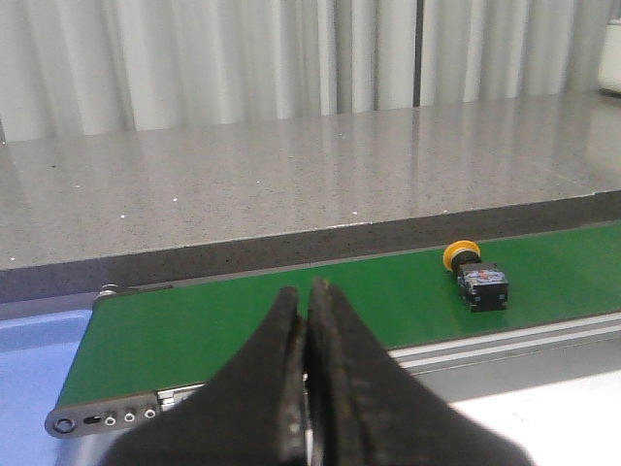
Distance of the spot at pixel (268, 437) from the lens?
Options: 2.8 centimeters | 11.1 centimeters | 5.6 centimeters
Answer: 5.6 centimeters
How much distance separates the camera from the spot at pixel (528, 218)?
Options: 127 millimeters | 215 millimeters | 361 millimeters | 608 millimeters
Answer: 608 millimeters
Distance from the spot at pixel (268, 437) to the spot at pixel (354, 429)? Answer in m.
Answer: 0.013 meters
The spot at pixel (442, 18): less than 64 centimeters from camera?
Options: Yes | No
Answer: No
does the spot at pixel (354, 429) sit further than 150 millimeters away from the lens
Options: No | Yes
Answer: No
